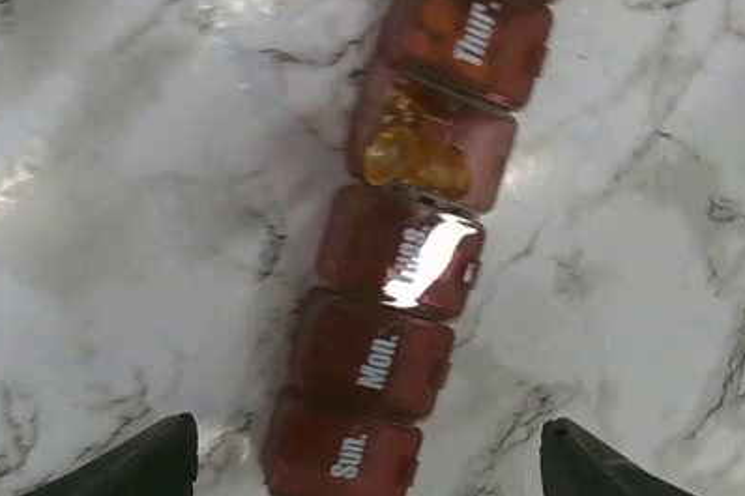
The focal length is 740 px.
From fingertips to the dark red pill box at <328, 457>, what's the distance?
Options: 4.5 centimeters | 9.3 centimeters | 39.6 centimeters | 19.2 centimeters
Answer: 4.5 centimeters
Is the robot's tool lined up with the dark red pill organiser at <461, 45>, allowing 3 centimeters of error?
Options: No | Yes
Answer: No
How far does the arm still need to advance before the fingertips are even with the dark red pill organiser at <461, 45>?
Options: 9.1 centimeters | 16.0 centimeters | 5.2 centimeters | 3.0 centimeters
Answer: 9.1 centimeters
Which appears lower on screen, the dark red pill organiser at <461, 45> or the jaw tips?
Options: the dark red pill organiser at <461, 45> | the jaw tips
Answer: the jaw tips
